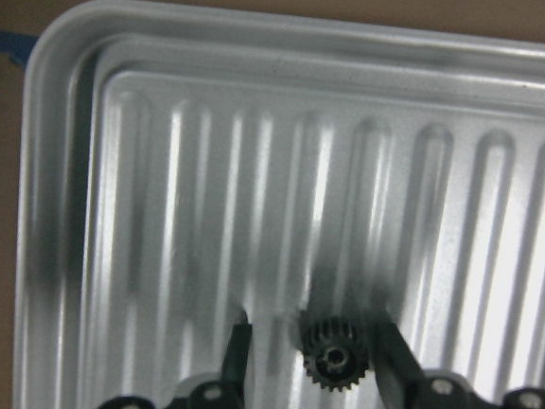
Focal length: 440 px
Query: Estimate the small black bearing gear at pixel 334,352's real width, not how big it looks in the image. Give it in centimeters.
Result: 2.0cm
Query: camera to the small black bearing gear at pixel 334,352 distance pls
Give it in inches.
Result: 5.7in
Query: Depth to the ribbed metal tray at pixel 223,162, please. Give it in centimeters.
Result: 14.7cm
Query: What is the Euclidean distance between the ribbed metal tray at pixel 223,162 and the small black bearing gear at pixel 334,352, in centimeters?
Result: 7.3cm
